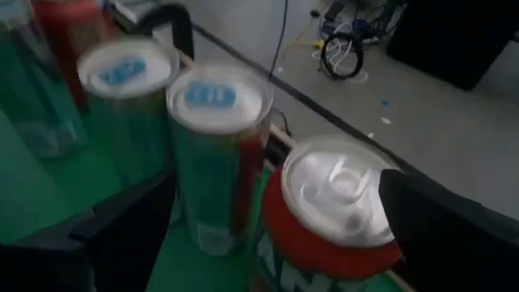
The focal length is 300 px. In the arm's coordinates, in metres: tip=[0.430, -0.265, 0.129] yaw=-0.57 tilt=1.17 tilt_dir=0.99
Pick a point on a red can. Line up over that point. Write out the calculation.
Red can: at (335, 211)
Where the gripper would land: (266, 207)
Offset right in the picture ≈ 0.026 m
Offset up in the picture ≈ -0.005 m
Picture right, in the arm's axes = (cos(yaw), sin(yaw)) = (cos(-0.57), sin(-0.57)) = (0.842, -0.540)
Picture up, in the arm's axes = (-sin(yaw), cos(yaw)) = (0.540, 0.842)
Move = offset right · picture right + offset up · picture up = 0.026 · (0.842, -0.540) + (-0.005) · (0.540, 0.842) = (0.019, -0.018) m
New position = tip + move = (0.430, -0.265) + (0.019, -0.018) = (0.449, -0.283) m
Length of the move = √(0.019² + (-0.018)²) = 0.026 m
Lined up already (within 0.02 m)? 0.026 ≥ 0.02, so no
